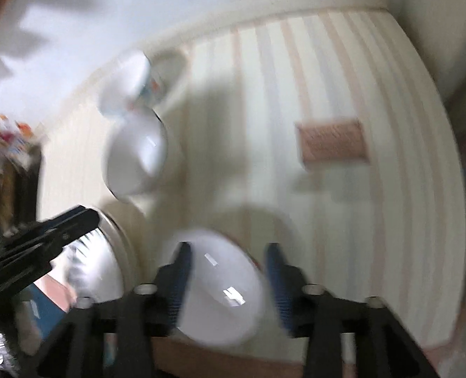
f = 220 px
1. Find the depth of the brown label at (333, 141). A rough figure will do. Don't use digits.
two hundred ten millimetres
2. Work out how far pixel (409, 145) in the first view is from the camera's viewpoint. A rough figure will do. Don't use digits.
one hundred seventy-three millimetres
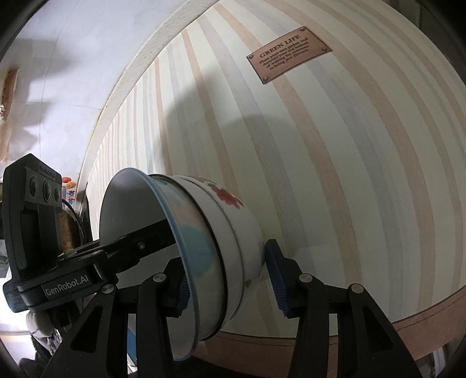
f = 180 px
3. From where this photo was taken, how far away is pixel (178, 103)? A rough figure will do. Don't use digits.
two hundred one millimetres
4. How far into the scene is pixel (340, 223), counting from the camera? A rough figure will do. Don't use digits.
one hundred eight millimetres
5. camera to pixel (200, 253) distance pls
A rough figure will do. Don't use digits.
sixty-eight millimetres
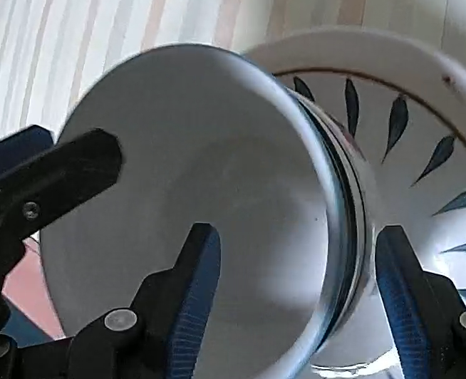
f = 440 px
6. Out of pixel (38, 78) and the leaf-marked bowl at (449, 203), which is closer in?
the leaf-marked bowl at (449, 203)
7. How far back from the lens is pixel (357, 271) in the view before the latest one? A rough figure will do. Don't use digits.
ninety-eight millimetres
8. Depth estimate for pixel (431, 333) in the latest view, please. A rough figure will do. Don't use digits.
seventy-nine millimetres
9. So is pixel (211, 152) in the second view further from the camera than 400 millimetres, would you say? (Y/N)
N
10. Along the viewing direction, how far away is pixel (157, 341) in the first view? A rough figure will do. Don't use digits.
two hundred sixty millimetres
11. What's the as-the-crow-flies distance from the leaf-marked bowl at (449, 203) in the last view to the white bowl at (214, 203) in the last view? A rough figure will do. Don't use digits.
one hundred three millimetres
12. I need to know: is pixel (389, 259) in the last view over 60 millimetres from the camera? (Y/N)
Y
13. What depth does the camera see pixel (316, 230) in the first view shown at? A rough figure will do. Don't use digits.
two hundred seven millimetres
